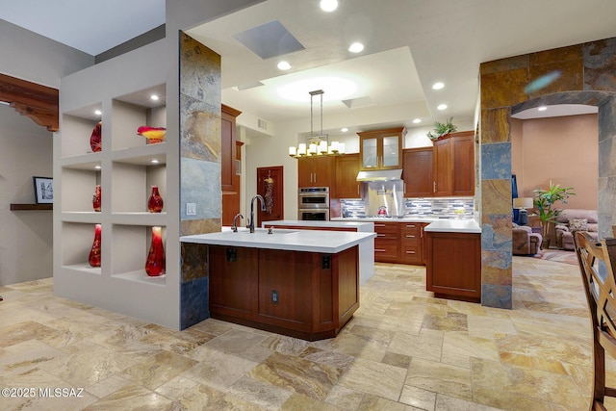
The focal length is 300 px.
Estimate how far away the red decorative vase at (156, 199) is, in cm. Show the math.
Edge pixels: (155, 185), (155, 212)
Real size ~ 29.3 cm
Apparent size = 212 - 185 = 27 px
Depth = focal length * real size / apparent size = 300 * 29.3 / 27 = 325.6 cm
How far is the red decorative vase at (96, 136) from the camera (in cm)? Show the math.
Edge pixels: (97, 122), (97, 152)
Real size ~ 36.4 cm
Apparent size = 152 - 122 = 30 px
Depth = focal length * real size / apparent size = 300 * 36.4 / 30 = 364.0 cm
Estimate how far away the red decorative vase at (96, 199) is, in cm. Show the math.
Edge pixels: (97, 184), (96, 211)
Real size ~ 33.5 cm
Apparent size = sqrt((97 - 96)**2 + (211 - 184)**2) = 27 px
Depth = focal length * real size / apparent size = 300 * 33.5 / 27 = 372.2 cm
